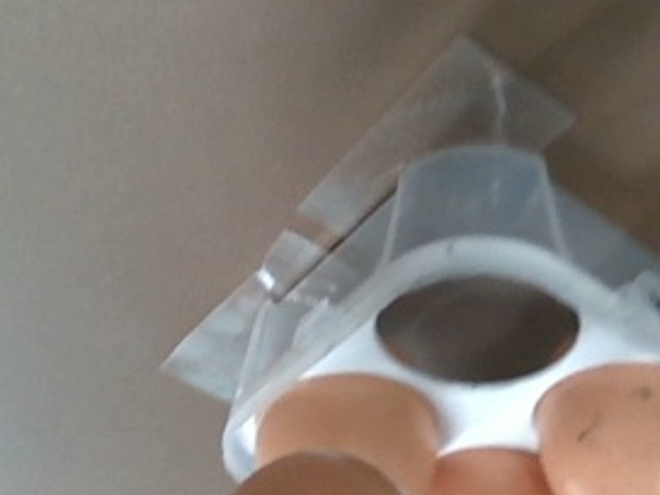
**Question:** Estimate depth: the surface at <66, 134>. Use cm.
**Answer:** That's 21.3 cm.

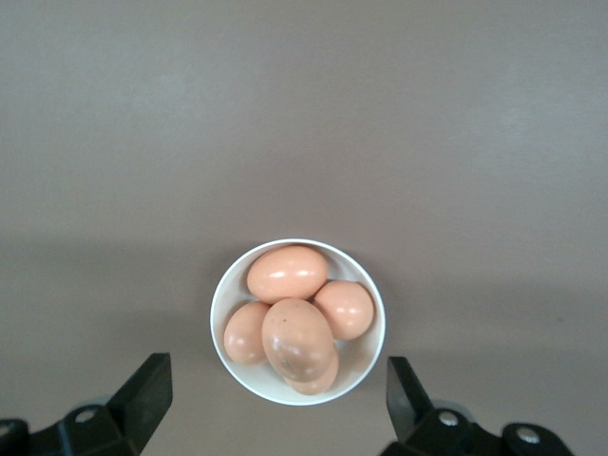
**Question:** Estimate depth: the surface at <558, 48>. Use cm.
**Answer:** That's 25.8 cm.

